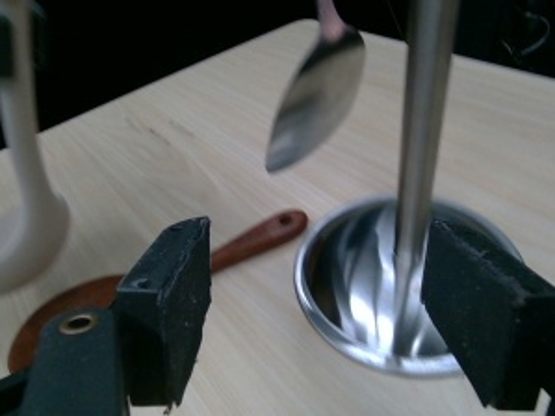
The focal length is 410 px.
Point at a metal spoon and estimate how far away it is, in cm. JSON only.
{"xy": [316, 95], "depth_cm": 20.3}
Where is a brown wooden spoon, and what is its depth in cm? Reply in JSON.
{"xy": [257, 238], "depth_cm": 28.9}
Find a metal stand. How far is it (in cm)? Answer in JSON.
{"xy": [424, 104], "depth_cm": 18.0}
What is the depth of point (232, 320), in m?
0.26
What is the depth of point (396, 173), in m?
0.34
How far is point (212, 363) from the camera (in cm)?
23.9
